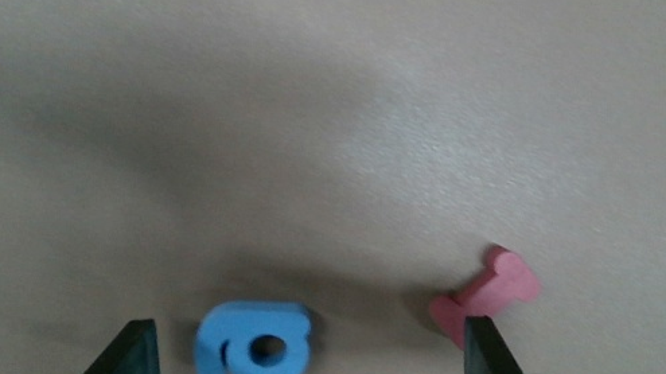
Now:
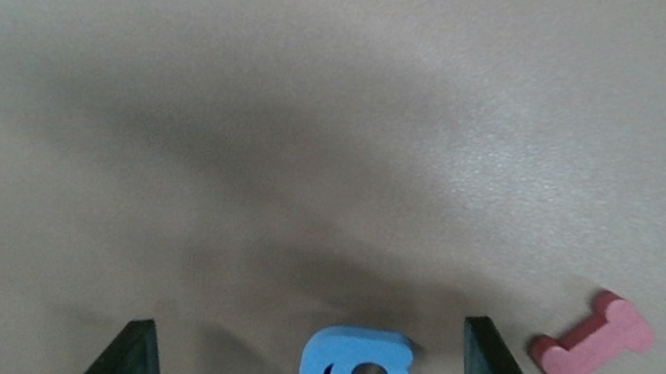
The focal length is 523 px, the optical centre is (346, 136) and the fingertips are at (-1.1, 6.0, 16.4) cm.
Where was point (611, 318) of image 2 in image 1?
[500, 270]
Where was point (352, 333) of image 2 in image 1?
[250, 306]
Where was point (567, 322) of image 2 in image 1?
[460, 278]
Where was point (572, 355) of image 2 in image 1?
[465, 310]
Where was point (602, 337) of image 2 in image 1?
[492, 289]
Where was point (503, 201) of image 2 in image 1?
[395, 164]
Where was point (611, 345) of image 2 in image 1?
[501, 296]
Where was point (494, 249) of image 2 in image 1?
[387, 212]
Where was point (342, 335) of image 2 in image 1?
[239, 309]
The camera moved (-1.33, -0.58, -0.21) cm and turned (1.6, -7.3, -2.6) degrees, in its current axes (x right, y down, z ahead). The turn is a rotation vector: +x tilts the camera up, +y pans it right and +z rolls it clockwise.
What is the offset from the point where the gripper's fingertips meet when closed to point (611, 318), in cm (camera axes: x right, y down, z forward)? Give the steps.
Match in image 1: (500, 270)
Lens distortion: small
Corrected for the turn = (500, 270) rotated by (-1.6, 7.3, 2.6) degrees = (570, 301)
Disparity in x = 570 − 611 = -41 px
Pixels from centre = 570 − 346 = 224 px
Depth = (focal length × move right − pixels from centre × move ahead) / disparity = (523 × (-1.33) − 224 × (-0.21)) / (-41) = (-695.59 − (-47.04)) / (-41) = -648.55 / (-41) = 15.8 cm
Right of the camera = (x − centre x) × depth / focal length = (611 − 346) × 15.8 / 523 = 8.0 cm
Down from the camera = (y − centre y) × depth / focal length = (318 − 136) × 15.8 / 523 = 5.5 cm
From the fingertips = (right, down, depth) − fingertips = (8.0, 5.5, 15.8) − (-1.1, 6.0, 16.4) = (9.1, -0.5, -0.6) cm
Between the fingers? no
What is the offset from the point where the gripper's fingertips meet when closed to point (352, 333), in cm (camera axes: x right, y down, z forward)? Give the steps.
Match in image 1: (250, 306)
Lens distortion: small
Corrected for the turn = (250, 306) rotated by (-1.6, 7.3, 2.6) degrees = (309, 316)
Disparity in x = 309 − 352 = -43 px
Pixels from centre = 309 − 346 = -37 px
Depth = (focal length × move right − pixels from centre × move ahead) / disparity = (523 × (-1.33) − (-37) × (-0.21)) / (-43) = (-695.59 − 7.77) / (-43) = -703.36 / (-43) = 16.4 cm
Right of the camera = (x − centre x) × depth / focal length = (352 − 346) × 16.4 / 523 = 0.2 cm
Down from the camera = (y − centre y) × depth / focal length = (333 − 136) × 16.4 / 523 = 6.2 cm
From the fingertips = (right, down, depth) − fingertips = (0.2, 6.2, 16.4) − (-1.1, 6.0, 16.4) = (1.3, 0.2, 0.0) cm
Between the fingers? yes
